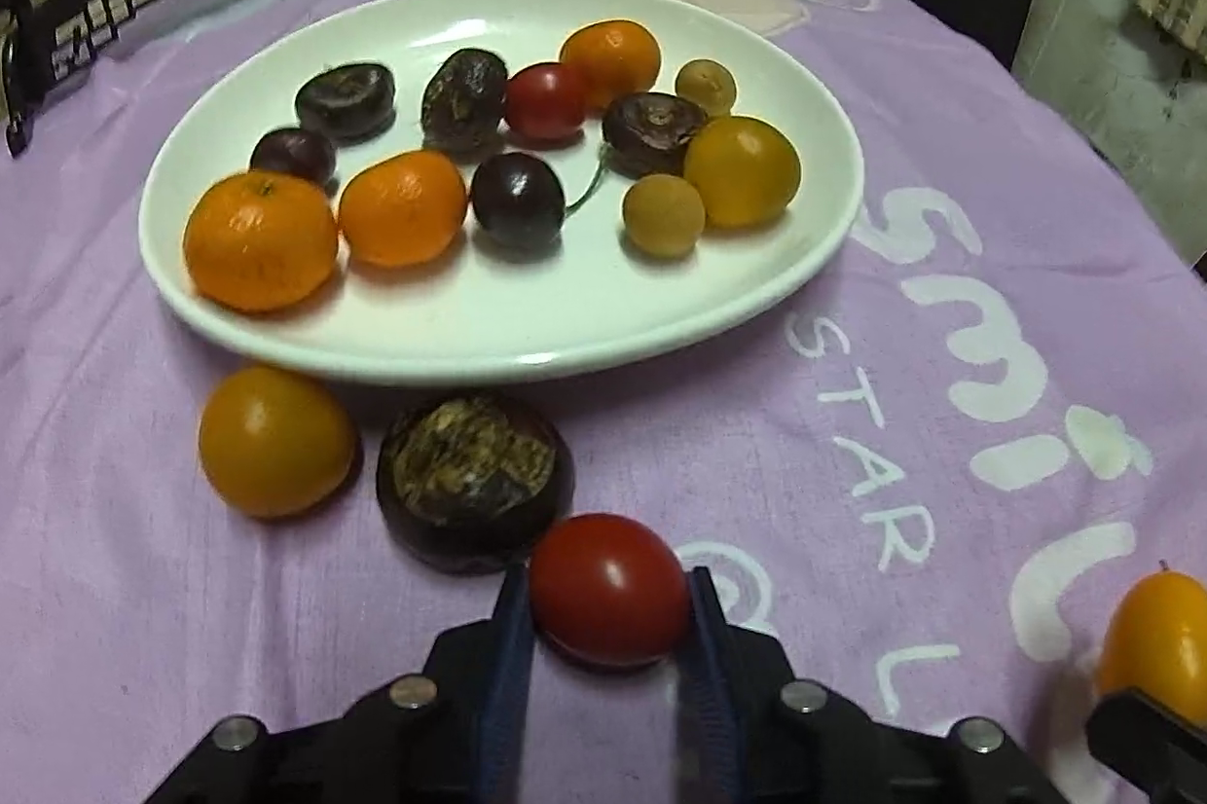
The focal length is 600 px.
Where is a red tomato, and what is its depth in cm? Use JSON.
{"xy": [612, 611], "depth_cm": 10.2}
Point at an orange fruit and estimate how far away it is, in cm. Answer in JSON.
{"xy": [274, 440], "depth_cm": 11.1}
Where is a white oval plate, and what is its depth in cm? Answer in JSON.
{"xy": [510, 356], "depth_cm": 11.7}
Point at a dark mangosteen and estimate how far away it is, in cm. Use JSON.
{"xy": [473, 477], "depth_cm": 11.5}
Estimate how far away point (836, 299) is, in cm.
18.2
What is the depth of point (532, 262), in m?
0.17
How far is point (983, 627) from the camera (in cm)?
12.7
